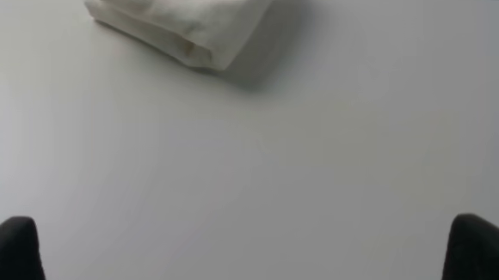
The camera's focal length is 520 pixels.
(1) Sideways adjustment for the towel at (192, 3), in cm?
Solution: 2.3 centimeters to the left.
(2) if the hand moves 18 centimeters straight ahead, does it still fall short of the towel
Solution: yes
